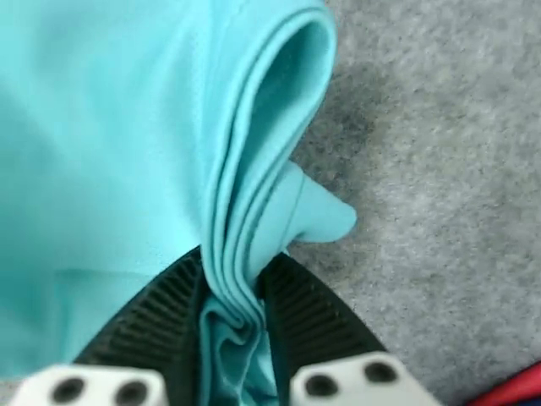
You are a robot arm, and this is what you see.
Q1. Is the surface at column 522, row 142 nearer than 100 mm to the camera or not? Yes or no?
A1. no

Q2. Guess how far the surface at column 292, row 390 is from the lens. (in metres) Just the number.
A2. 0.074

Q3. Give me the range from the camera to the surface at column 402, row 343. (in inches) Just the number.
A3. 7.3

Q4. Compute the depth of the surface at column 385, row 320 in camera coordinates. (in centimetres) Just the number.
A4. 18.0

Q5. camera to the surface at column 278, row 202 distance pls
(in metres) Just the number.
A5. 0.109

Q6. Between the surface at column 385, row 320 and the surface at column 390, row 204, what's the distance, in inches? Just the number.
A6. 2.4

